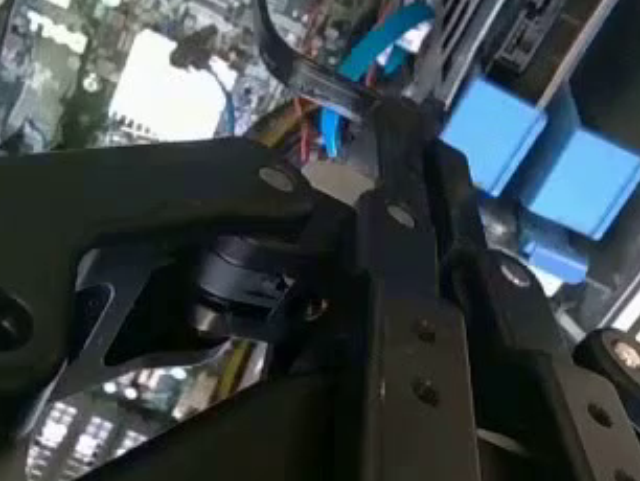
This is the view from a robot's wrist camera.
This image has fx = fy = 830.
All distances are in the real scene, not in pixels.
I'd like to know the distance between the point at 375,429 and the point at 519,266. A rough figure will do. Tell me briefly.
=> Close to 6 cm.
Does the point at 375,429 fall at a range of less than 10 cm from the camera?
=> yes
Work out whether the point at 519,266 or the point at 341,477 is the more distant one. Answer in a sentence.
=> That's the point at 519,266.
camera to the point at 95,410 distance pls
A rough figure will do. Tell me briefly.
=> 46 cm, roughly.
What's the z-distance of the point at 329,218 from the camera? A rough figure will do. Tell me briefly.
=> Looks like 12 cm.
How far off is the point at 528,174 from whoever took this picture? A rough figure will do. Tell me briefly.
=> Estimated at 23 cm.
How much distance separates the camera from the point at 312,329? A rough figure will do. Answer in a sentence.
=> That's 11 cm.
